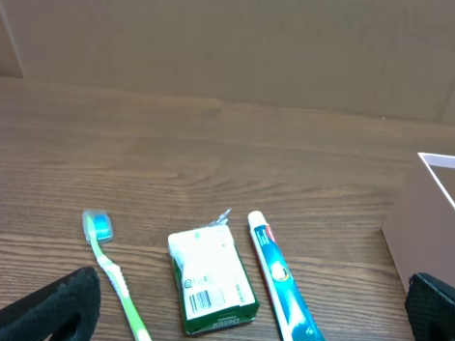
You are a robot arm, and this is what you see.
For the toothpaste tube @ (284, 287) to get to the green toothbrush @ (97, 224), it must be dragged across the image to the left.
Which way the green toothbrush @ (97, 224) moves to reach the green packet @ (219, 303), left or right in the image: right.
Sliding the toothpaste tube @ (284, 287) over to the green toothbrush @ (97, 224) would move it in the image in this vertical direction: up.
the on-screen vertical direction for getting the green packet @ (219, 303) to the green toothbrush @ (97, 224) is up
